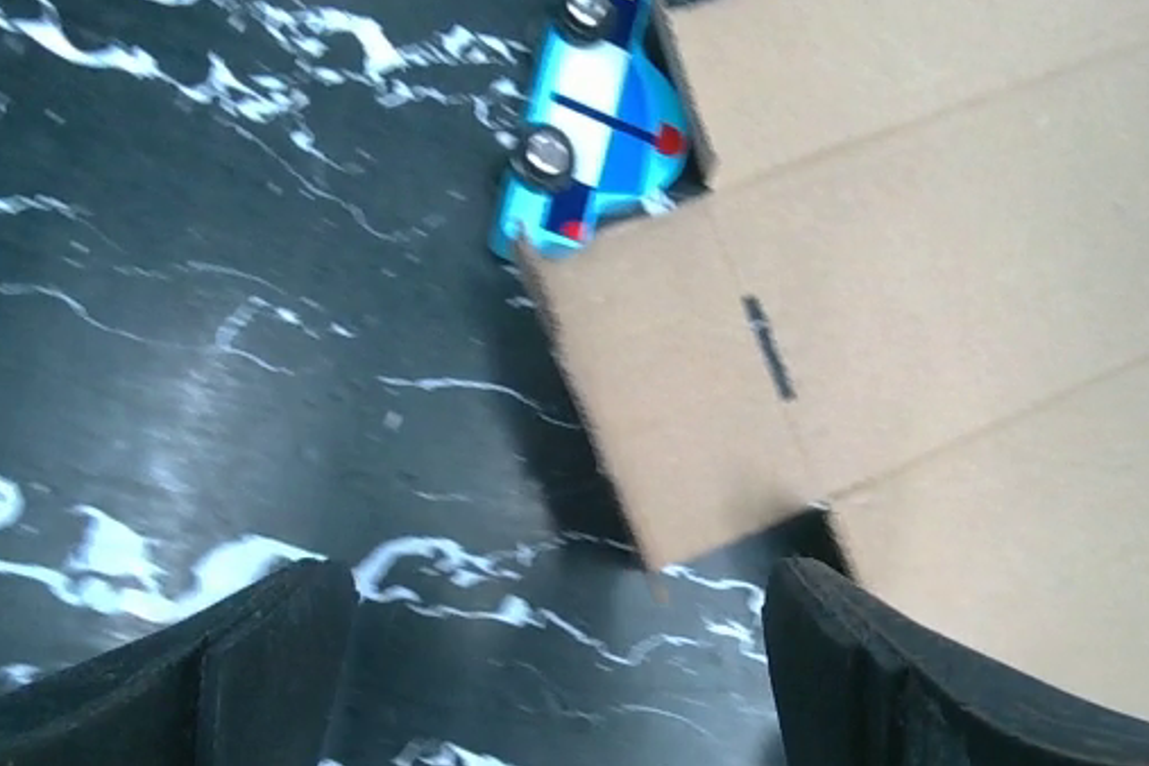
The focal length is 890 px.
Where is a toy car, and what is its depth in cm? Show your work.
Location: (599, 148)
Edge pixels: (531, 90), (688, 135)
Span in the image = sqrt((688 - 531)**2 + (135 - 90)**2) = 163 px
Real span ~ 4.1 cm
Distance = focal length * real span / span in the image = 890 * 4.1 / 163 = 22.4 cm
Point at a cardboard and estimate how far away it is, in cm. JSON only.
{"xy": [1011, 164], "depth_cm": 26.4}
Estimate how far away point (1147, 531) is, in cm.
27.0
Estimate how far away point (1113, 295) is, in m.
0.271
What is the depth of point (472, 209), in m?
0.230
